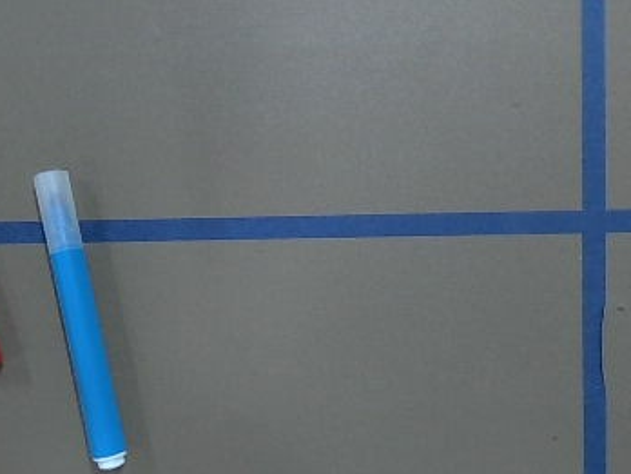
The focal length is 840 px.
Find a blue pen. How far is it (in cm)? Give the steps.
Location: (55, 198)
Edge pixels: (48, 171), (112, 467)
Span in the image = sqrt((112 - 48)**2 + (467 - 171)**2) = 303 px
Physical span ~ 13.3 cm
Distance from the camera = focal length * physical span / span in the image = 840 * 13.3 / 303 = 36.9 cm
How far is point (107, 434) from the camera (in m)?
0.366
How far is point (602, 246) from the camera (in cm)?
36.7
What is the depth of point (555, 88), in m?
0.367
